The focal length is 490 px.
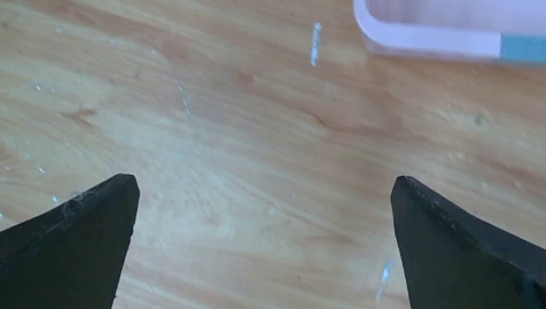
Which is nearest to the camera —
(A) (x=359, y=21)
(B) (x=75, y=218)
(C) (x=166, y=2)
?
(B) (x=75, y=218)

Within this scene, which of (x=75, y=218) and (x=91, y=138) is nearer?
(x=75, y=218)

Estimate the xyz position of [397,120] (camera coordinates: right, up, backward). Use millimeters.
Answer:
(75, 21, -294)

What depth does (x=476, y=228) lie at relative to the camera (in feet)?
0.33

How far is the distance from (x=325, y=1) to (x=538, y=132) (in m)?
0.15

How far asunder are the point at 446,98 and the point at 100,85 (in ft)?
0.72

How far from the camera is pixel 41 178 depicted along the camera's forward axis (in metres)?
0.32

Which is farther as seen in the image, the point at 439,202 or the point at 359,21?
the point at 359,21

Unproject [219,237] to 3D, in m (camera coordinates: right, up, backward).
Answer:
(-0.032, -0.050, -0.307)

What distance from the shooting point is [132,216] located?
5.91 inches

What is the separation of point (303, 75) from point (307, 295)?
0.13m

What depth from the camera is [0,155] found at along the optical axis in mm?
329

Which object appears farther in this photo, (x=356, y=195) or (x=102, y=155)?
(x=102, y=155)

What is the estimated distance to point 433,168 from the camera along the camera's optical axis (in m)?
0.29

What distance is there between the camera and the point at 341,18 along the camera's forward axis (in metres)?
0.30

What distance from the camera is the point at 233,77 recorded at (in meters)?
0.31

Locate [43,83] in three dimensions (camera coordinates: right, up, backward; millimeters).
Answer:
(-152, 47, -326)

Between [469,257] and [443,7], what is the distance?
0.24m

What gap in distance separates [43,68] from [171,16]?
9.4cm

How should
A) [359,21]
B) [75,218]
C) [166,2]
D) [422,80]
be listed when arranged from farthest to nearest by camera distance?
1. [166,2]
2. [422,80]
3. [359,21]
4. [75,218]

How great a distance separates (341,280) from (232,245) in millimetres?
69

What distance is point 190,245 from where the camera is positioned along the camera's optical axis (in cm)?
30.9

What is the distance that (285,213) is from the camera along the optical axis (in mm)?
302
